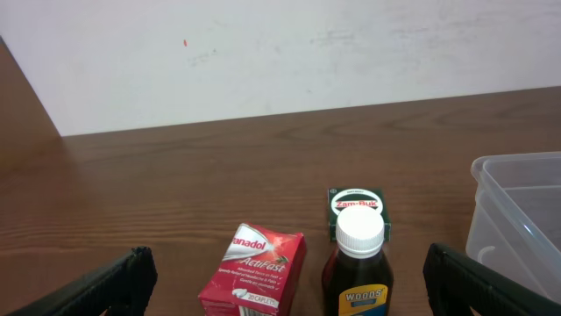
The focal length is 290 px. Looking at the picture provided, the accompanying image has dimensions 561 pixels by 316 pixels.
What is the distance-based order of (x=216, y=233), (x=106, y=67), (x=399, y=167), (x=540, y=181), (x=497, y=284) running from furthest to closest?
(x=106, y=67) > (x=399, y=167) > (x=216, y=233) > (x=540, y=181) > (x=497, y=284)

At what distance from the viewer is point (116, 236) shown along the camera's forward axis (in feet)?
1.18

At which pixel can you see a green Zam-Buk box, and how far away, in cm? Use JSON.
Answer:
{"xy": [358, 195], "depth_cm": 33.1}

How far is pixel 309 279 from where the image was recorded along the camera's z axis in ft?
0.91

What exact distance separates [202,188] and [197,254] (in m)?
0.13

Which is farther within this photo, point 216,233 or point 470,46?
point 470,46

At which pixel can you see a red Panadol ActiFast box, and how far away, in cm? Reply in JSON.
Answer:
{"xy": [254, 272], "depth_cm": 24.7}

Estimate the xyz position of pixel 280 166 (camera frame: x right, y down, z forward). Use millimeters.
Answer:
(-5, 12, 450)

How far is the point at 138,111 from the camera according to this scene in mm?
621

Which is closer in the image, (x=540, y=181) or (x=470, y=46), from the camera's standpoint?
(x=540, y=181)

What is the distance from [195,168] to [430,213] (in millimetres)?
354

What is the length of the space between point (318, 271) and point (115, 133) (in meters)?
0.58

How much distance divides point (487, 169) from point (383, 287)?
0.442ft

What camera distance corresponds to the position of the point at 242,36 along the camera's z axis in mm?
535

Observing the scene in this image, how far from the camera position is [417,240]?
29.9 centimetres

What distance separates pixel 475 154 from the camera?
41.4 centimetres

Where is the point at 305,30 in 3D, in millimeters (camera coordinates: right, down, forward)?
(42, -238, 526)

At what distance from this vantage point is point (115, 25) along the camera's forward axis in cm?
52.9

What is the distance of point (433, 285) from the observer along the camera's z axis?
0.294 ft
